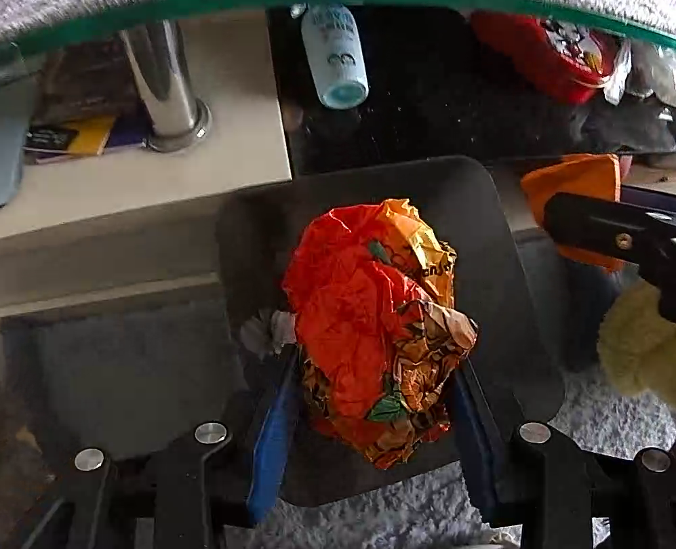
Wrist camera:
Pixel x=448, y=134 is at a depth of 31.1 cm.
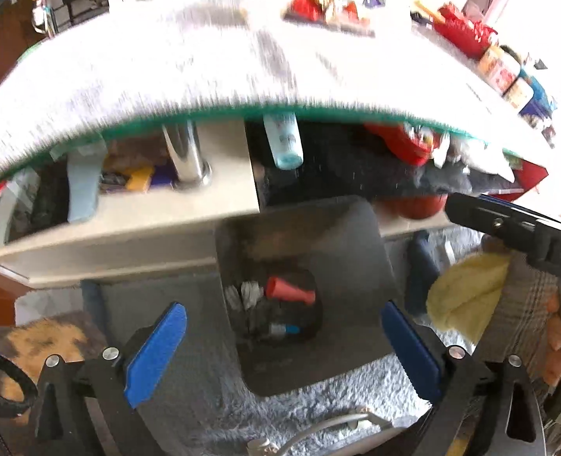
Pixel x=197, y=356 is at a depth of 38.0 cm.
